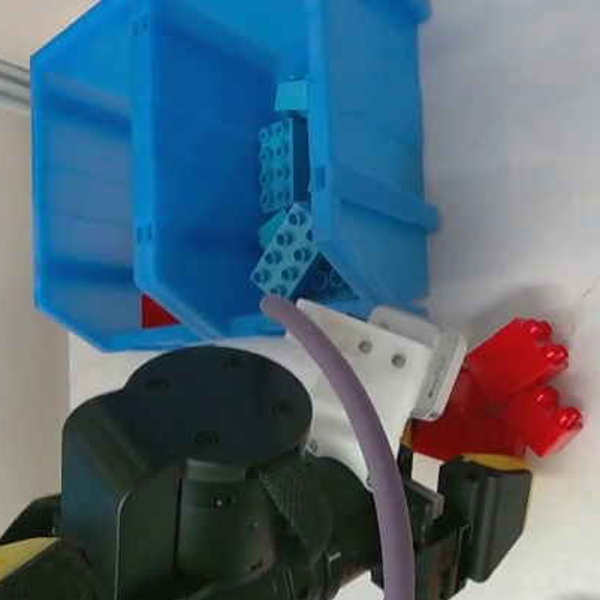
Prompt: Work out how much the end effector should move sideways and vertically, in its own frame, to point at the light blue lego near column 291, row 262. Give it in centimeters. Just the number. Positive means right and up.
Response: -5.0, -4.2

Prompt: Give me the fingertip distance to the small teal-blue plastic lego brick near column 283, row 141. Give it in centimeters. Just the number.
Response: 37.8

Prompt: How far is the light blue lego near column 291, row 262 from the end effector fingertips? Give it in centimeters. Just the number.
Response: 30.2

